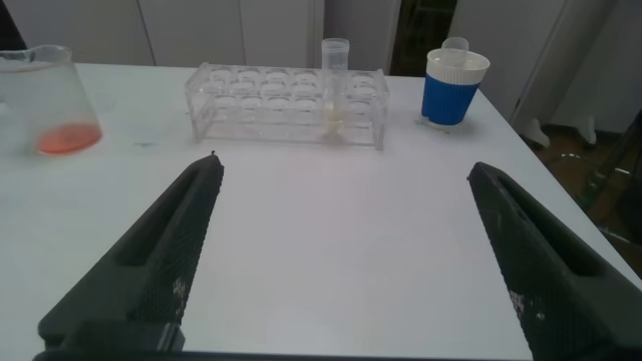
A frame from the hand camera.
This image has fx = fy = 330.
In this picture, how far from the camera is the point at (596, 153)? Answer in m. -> 1.691
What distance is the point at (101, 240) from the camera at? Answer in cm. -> 29.2
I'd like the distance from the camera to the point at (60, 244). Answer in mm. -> 287
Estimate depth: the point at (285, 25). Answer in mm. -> 1103
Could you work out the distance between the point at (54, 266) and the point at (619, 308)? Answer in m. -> 0.351
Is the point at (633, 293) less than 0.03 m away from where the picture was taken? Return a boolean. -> False
